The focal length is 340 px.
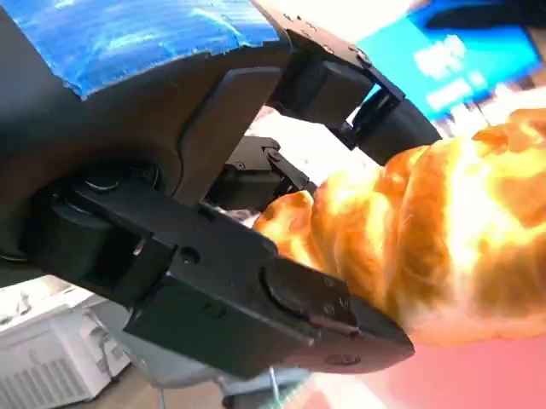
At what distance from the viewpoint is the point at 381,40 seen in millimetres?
965

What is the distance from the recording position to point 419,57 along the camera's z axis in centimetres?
94.7

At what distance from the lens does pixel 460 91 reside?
36.76 inches

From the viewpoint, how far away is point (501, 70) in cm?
91.2

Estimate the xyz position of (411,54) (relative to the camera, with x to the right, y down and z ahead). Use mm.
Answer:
(400, -437, 950)

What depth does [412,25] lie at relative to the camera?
0.950 m

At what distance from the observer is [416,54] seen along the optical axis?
948 millimetres

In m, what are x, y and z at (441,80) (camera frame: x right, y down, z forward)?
(0.480, -0.358, 0.939)

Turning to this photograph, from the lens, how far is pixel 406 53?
37.48 inches

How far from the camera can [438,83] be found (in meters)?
0.941

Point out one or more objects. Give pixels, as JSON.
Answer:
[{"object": "crust", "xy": [427, 248]}]

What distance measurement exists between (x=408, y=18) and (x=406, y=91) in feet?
0.698
